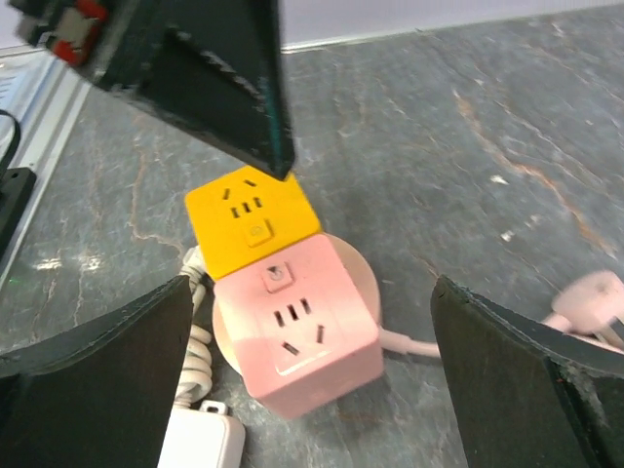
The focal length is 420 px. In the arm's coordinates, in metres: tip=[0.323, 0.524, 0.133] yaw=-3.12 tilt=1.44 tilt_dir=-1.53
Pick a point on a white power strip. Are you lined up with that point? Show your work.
White power strip: pixel (204, 439)
Spot straight below the gripper: (322, 317)
Offset right in the picture ~ -0.069 m
Offset up in the picture ~ -0.040 m
Picture right, in the arm's axes = (cos(yaw), sin(yaw)) = (cos(-3.12), sin(-3.12)) = (-1.000, -0.022)
Picture up, in the arm's axes = (-sin(yaw), cos(yaw)) = (0.022, -1.000)
Move = offset right * picture right + offset up * picture up = -0.069 * (-1.000, -0.022) + (-0.040) * (0.022, -1.000) = (0.068, 0.042) m
Target = tip + move = (0.323, 0.524) + (0.068, 0.042) = (0.391, 0.566) m
Distance to move = sqrt(0.068**2 + 0.042**2) = 0.080 m
Lined up (within 0.02 m)? 0.080 >= 0.02, so no
